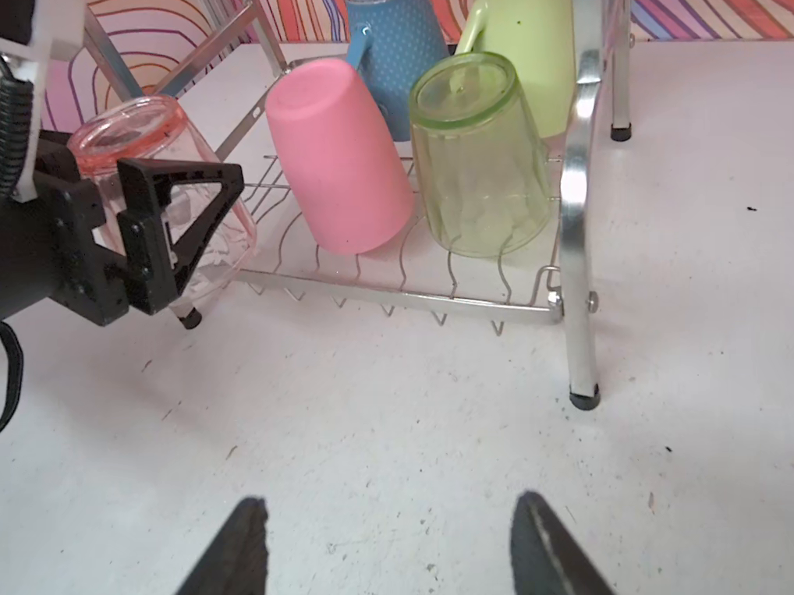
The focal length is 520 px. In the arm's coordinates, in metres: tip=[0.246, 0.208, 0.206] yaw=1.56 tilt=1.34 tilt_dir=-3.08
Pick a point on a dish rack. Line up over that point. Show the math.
Dish rack: pixel (584, 0)
Going straight down, the gripper lands: below the image
Gap right in the image ≈ 0.091 m
Gap up in the image ≈ 0.181 m
Image right, in the arm's axes = (cos(yaw), sin(yaw)) = (cos(1.56), sin(1.56)) = (0.011, 1.000)
Image up, in the arm's axes = (-sin(yaw), cos(yaw)) = (-1.000, 0.011)
Move = gap right * image right + gap up * image up = 0.091 * (0.011, 1.000) + 0.181 * (-1.000, 0.011) = (-0.180, 0.093) m
New position = tip + move = (0.246, 0.208) + (-0.180, 0.093) = (0.066, 0.301) m
Distance to move = sqrt((-0.180)^2 + 0.093^2) = 0.203 m
Lined up already (within 0.02 m)? 0.203 >= 0.02, so no
